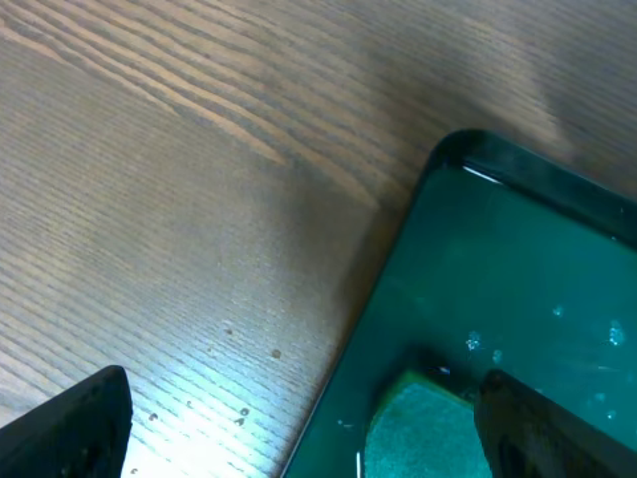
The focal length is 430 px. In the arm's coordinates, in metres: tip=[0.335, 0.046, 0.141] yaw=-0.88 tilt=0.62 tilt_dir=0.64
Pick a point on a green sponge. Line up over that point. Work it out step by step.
Green sponge: at (424, 444)
Where the gripper would land: (292, 343)
Gap right in the picture ≈ 0.063 m
Gap up in the picture ≈ -0.045 m
Picture right, in the arm's axes = (cos(yaw), sin(yaw)) = (cos(-0.88), sin(-0.88)) = (0.637, -0.771)
Picture up, in the arm's axes = (-sin(yaw), cos(yaw)) = (0.771, 0.637)
Move = gap right · picture right + gap up · picture up = 0.063 · (0.637, -0.771) + (-0.045) · (0.771, 0.637) = (0.005, -0.077) m
Target = tip + move = (0.335, 0.046) + (0.005, -0.077) = (0.340, -0.031) m
Length of the move = √(0.005² + (-0.077)²) = 0.077 m
Lined up before moving (within 0.02 m)? 0.077 ≥ 0.02, so no
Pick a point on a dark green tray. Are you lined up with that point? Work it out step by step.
Dark green tray: at (547, 284)
Where the gripper would land: (292, 343)
Gap right in the picture ≈ 0.148 m
Gap up in the picture ≈ 0.033 m
Picture right, in the arm's axes = (cos(yaw), sin(yaw)) = (cos(-0.88), sin(-0.88)) = (0.637, -0.771)
Picture up, in the arm's axes = (-sin(yaw), cos(yaw)) = (0.771, 0.637)
Move = gap right · picture right + gap up · picture up = 0.148 · (0.637, -0.771) + 0.033 · (0.771, 0.637) = (0.120, -0.093) m
Target = tip + move = (0.335, 0.046) + (0.120, -0.093) = (0.455, -0.047) m
Length of the move = √(0.120² + (-0.093)²) = 0.152 m
Lined up (within 0.02 m)? 0.152 ≥ 0.02, so no
